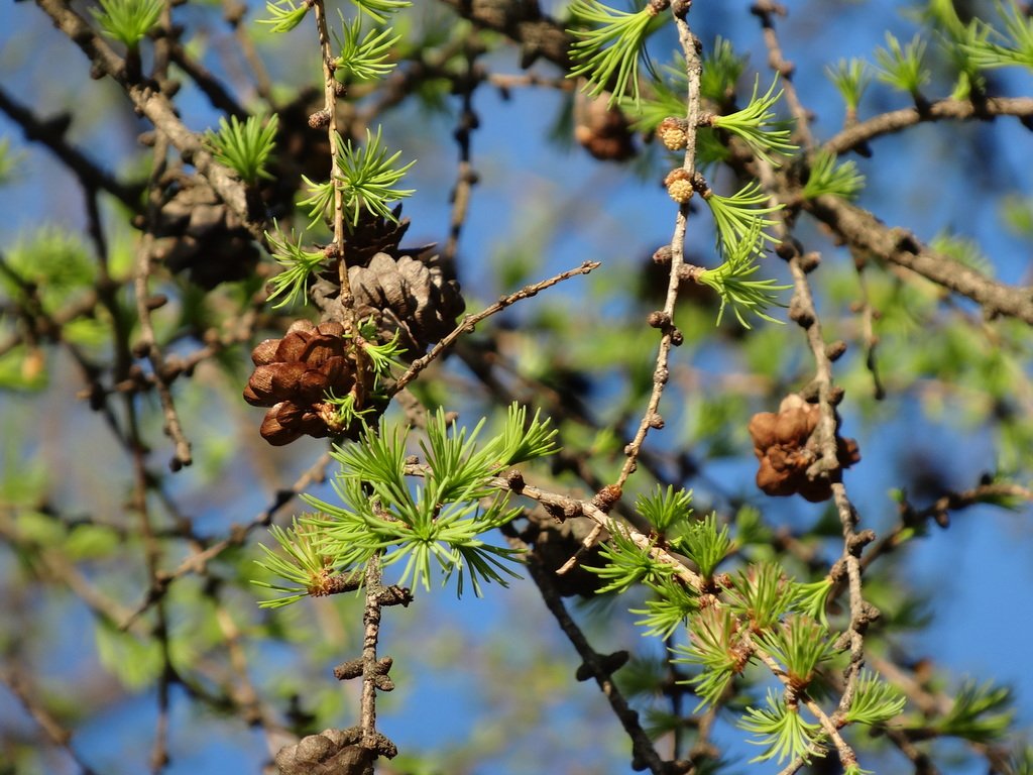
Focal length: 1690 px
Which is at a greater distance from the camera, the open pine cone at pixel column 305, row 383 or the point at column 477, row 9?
the point at column 477, row 9
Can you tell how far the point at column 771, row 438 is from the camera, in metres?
0.331 metres
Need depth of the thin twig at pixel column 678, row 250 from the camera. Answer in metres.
0.281 metres
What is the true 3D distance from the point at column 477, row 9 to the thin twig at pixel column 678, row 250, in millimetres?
127 millimetres
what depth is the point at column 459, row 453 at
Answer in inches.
10.3 inches
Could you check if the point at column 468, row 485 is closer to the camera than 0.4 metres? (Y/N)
Y
